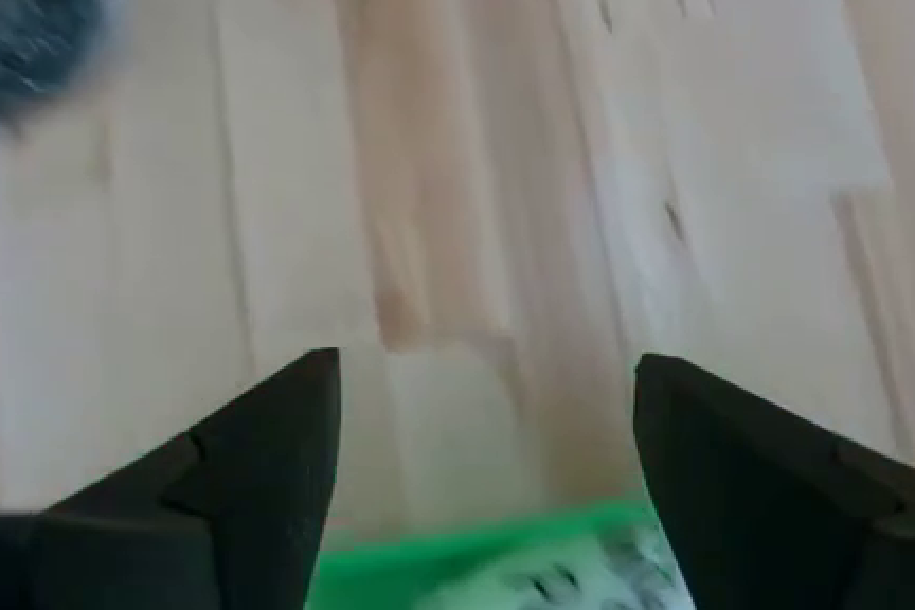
Q: Say the depth of the green basket at (367,591). Reply in plain English.
A: It's 0.215 m away.
Q: sideways and vertical correction to aim the gripper at the green basket at (367,591)? Reply in plain English.
A: Move 0.028 m left and 0.118 m down.
